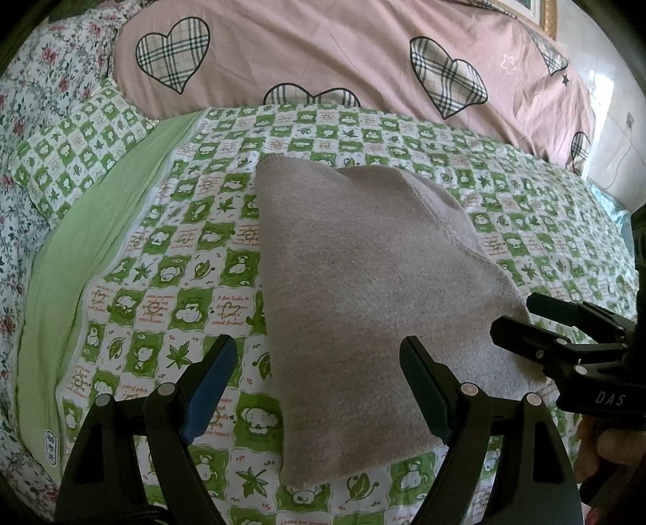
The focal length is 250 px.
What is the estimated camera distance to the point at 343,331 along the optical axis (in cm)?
15.1

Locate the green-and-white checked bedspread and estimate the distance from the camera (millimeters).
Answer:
(170, 259), 251 millimeters

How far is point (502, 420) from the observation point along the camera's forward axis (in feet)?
0.170

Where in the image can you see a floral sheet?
(36,101)

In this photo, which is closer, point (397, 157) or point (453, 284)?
point (453, 284)

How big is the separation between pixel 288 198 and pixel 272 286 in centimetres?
10.0

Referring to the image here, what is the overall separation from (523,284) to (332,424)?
282 mm

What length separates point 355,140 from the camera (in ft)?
1.283

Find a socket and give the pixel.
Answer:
[630,120]

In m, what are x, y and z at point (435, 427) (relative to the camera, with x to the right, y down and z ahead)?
(0.040, 0.053, 0.065)

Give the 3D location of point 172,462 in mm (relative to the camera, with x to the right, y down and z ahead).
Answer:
(-37, 48, 41)

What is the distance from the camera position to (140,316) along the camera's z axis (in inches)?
7.99

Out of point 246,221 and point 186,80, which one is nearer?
point 246,221

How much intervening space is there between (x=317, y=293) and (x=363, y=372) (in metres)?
0.060

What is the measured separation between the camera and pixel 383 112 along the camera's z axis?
429 millimetres

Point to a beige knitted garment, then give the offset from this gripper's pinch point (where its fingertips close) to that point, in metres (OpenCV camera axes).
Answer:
(363, 291), offset (0.032, -0.021, 0.037)

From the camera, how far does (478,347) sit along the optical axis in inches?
6.24

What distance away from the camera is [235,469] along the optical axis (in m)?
0.133

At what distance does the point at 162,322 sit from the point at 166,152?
34.1cm

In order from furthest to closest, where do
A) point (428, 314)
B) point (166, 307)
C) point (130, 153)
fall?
point (130, 153)
point (166, 307)
point (428, 314)

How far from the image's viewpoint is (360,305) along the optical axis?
0.161m

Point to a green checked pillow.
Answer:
[77,150]
